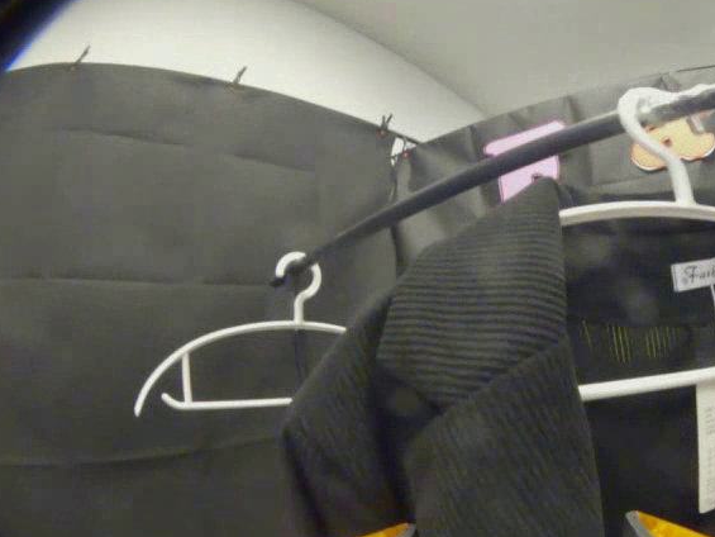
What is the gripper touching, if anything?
Possibly the dark garment; contact isn't clear

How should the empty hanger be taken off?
Lift its hook up off the rod

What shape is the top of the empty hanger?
A curved hook

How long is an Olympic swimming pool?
50 metres

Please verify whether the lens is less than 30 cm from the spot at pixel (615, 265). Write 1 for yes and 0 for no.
1

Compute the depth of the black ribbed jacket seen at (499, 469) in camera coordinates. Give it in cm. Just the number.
10.4

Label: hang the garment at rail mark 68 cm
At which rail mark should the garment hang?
68 cm

